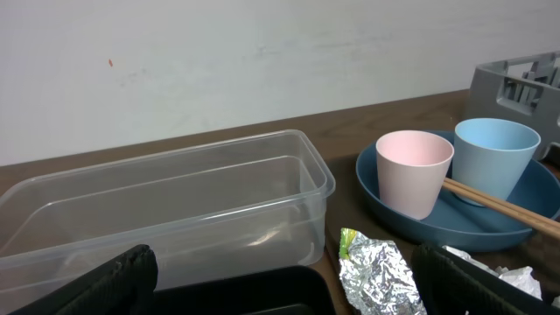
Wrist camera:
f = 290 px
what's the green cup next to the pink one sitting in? the cup is light blue, not green; it's in a blue dish
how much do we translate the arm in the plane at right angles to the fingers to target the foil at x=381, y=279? 0.084 m to the right, then 0.125 m down
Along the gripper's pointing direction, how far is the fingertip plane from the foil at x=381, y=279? ~0.098 m
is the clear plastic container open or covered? It's open, with no lid on it.
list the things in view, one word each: bin, cups, bowl, stick, wrapper, basket, table, wall, gripper
